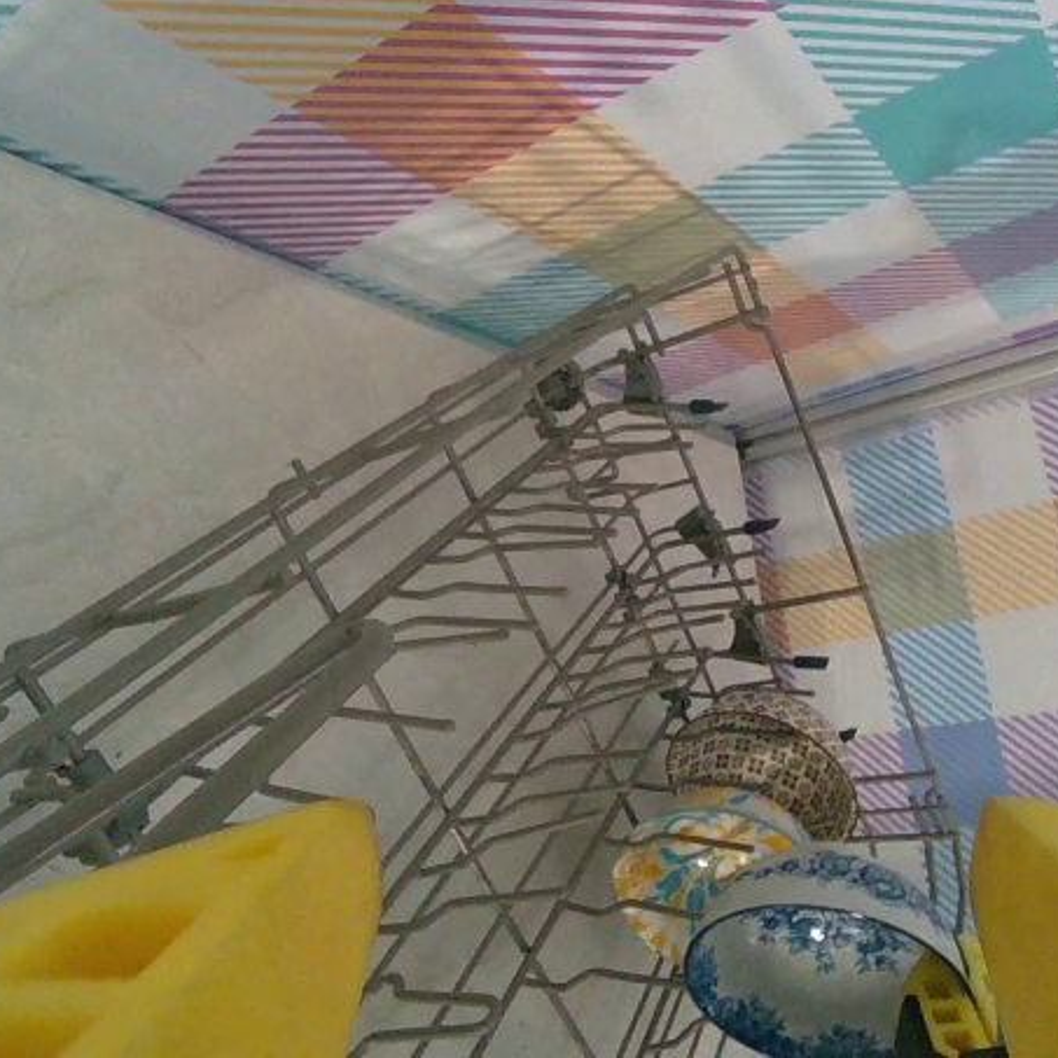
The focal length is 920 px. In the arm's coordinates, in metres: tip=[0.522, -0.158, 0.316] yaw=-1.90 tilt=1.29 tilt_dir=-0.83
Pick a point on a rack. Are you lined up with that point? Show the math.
Rack: at (43, 776)
Where the gripper would land, going straight down: left of the picture
Offset right in the picture ≈ 0.058 m
Offset up in the picture ≈ 0.056 m
Picture right, in the arm's axes = (cos(yaw), sin(yaw)) = (cos(-1.90), sin(-1.90)) = (-0.323, -0.946)
Picture up, in the arm's axes = (-sin(yaw), cos(yaw)) = (0.946, -0.323)
Move = offset right × picture right + offset up × picture up = 0.058 × (-0.323, -0.946) + 0.056 × (0.946, -0.323) = (0.034, -0.073) m
Target = tip + move = (0.522, -0.158) + (0.034, -0.073) = (0.556, -0.231) m
Length of the move = √(0.034² + (-0.073)²) = 0.081 m
Lined up (within 0.02 m)? 0.081 ≥ 0.02, so no
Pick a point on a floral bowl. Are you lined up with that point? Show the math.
Floral bowl: at (666, 869)
Where the gripper would land, going straight down: left of the picture
Offset right in the picture ≈ 0.335 m
Offset up in the picture ≈ 0.062 m
Picture right, in the arm's axes = (cos(yaw), sin(yaw)) = (cos(-1.90), sin(-1.90)) = (-0.323, -0.946)
Picture up, in the arm's axes = (-sin(yaw), cos(yaw)) = (0.946, -0.323)
Move = offset right × picture right + offset up × picture up = 0.335 × (-0.323, -0.946) + 0.062 × (0.946, -0.323) = (-0.050, -0.337) m
Target = tip + move = (0.522, -0.158) + (-0.050, -0.337) = (0.472, -0.495) m
Length of the move = √((-0.050)² + (-0.337)²) = 0.341 m
Lined up (within 0.02 m)? 0.341 ≥ 0.02, so no
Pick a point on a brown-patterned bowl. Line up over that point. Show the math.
Brown-patterned bowl: at (722, 748)
Where the gripper would land, going straight down: left of the picture
Offset right in the picture ≈ 0.372 m
Offset up in the picture ≈ 0.130 m
Picture right, in the arm's axes = (cos(yaw), sin(yaw)) = (cos(-1.90), sin(-1.90)) = (-0.323, -0.946)
Picture up, in the arm's axes = (-sin(yaw), cos(yaw)) = (0.946, -0.323)
Move = offset right × picture right + offset up × picture up = 0.372 × (-0.323, -0.946) + 0.130 × (0.946, -0.323) = (0.003, -0.394) m
Target = tip + move = (0.522, -0.158) + (0.003, -0.394) = (0.525, -0.552) m
Length of the move = √(0.003² + (-0.394)²) = 0.394 m
Lined up before the move (within 0.02 m)? 0.394 ≥ 0.02, so no
